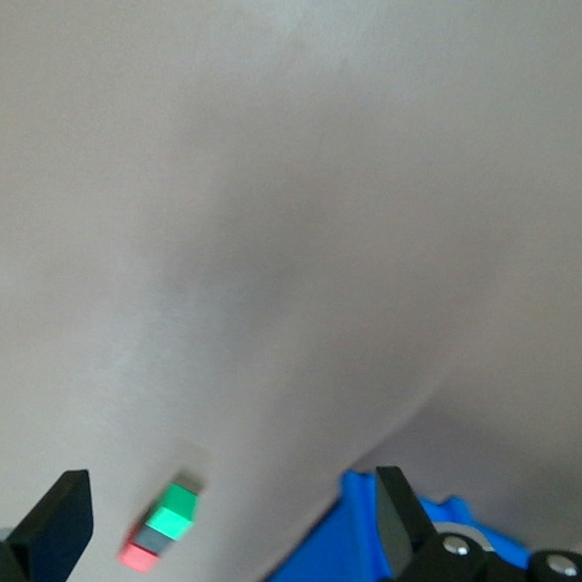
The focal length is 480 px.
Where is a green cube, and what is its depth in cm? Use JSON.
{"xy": [172, 516], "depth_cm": 50.6}
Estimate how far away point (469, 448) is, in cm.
49.3
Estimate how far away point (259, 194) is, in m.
0.389
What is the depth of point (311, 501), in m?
0.537
